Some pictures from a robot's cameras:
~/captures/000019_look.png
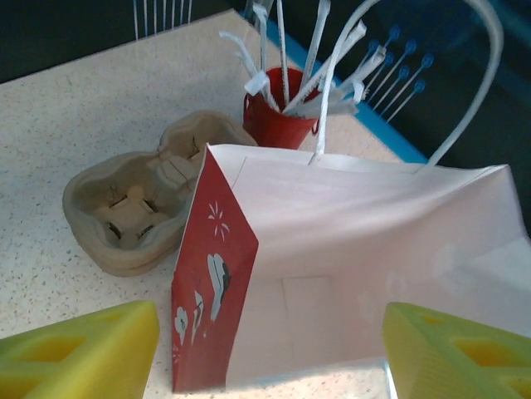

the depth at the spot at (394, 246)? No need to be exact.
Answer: About 31 centimetres.
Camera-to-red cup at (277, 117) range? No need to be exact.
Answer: About 40 centimetres.
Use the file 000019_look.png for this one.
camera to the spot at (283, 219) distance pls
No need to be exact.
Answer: About 24 centimetres.
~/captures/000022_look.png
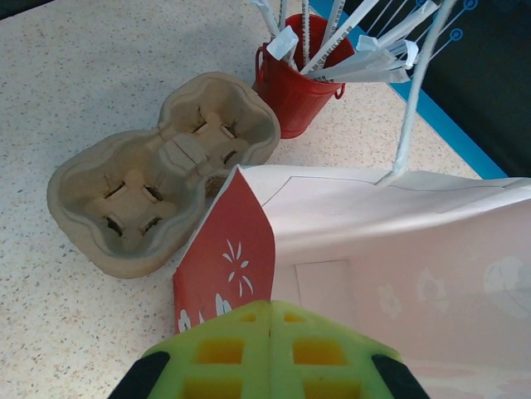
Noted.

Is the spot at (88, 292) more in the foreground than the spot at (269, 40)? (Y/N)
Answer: Y.
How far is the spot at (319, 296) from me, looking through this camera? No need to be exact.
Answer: About 33 centimetres.
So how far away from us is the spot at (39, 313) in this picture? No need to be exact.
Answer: About 29 centimetres.
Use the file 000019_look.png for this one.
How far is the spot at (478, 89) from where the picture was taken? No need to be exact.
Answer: About 50 centimetres.
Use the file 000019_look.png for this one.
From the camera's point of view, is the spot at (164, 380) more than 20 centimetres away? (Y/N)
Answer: Y.
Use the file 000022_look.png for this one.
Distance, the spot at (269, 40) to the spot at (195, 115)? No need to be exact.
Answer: About 23 centimetres.
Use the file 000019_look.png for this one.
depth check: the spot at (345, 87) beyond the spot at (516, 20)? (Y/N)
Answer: N.
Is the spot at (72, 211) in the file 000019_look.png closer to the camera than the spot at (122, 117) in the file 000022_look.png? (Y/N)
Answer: Y.
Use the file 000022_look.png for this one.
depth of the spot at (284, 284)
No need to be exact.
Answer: About 32 centimetres.
